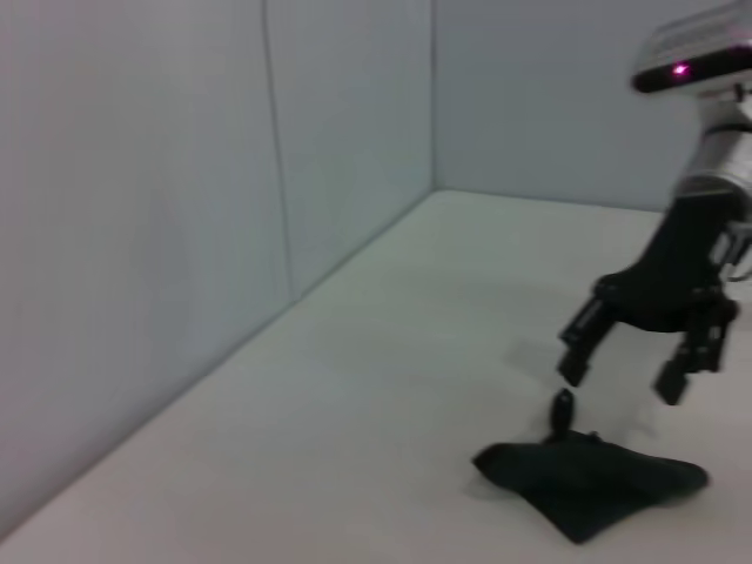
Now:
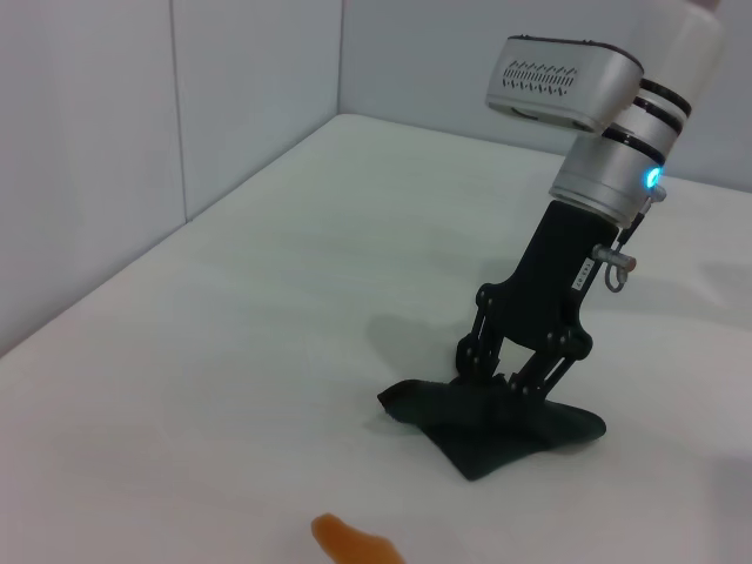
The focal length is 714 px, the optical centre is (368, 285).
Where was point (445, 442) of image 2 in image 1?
[548, 505]
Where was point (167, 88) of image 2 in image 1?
[269, 184]
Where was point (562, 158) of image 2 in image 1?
[660, 213]
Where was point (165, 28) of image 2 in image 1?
[265, 132]
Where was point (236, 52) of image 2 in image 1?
[330, 145]
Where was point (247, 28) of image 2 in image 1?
[339, 123]
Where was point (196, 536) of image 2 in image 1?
out of view
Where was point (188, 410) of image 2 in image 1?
[297, 479]
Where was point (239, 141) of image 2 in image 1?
[337, 225]
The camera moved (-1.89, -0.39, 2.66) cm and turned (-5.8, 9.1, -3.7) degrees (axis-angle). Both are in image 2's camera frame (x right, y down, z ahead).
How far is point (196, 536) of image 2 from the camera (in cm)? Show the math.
In image 1: out of view, so can't triangulate
Depth ≈ 41.7 cm
